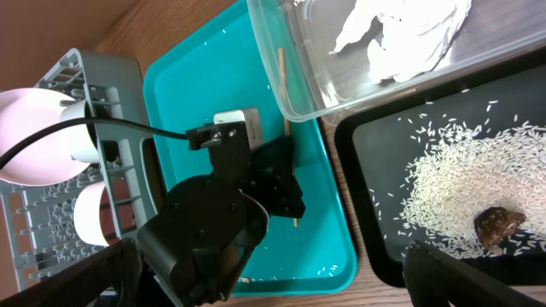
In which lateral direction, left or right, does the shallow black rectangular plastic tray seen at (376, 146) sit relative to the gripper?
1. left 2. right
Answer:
2
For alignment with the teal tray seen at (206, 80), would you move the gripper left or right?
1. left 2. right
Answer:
1
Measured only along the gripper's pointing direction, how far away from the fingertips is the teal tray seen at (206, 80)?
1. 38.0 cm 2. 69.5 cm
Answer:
1
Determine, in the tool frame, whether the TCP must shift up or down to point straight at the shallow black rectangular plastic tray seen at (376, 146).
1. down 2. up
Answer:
1
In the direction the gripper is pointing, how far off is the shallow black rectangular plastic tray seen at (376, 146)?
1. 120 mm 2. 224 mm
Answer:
2
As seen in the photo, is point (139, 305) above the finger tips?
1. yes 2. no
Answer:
2
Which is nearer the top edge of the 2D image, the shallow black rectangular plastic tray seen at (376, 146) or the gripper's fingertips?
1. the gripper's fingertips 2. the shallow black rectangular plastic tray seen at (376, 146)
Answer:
2
